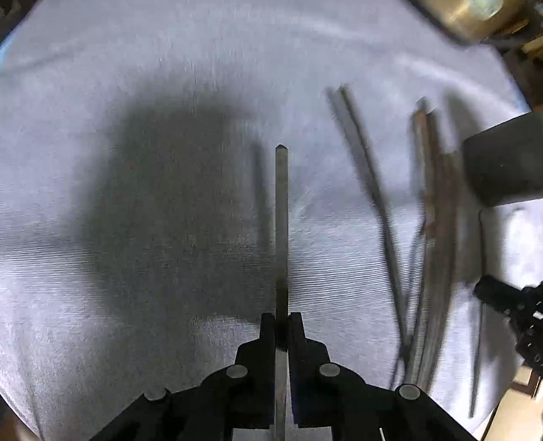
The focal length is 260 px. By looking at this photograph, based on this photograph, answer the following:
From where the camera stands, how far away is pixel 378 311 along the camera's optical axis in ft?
0.451

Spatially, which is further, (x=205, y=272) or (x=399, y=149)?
(x=399, y=149)

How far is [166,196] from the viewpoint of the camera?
0.391 feet

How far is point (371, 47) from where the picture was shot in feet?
0.550

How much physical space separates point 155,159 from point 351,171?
0.351 feet

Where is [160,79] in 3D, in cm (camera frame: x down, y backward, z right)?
(-8.4, -12.6, -6.4)

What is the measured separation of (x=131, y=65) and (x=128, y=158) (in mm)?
67

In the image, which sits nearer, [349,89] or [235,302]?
[235,302]

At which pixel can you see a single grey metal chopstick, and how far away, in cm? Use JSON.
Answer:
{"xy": [281, 216], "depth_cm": 12.2}

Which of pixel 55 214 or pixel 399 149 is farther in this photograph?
pixel 399 149

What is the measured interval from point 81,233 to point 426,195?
0.211 m

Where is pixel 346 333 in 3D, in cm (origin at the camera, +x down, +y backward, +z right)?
(6.2, -13.1, 4.2)

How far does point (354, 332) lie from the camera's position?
132 millimetres

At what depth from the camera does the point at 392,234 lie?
0.146 metres

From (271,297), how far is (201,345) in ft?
0.141

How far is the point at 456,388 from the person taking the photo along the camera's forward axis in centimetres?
15.0

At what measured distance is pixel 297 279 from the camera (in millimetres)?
128

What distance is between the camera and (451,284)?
0.156 meters

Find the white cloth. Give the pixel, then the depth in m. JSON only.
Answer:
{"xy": [107, 89], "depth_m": 0.118}

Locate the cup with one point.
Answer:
[509,161]
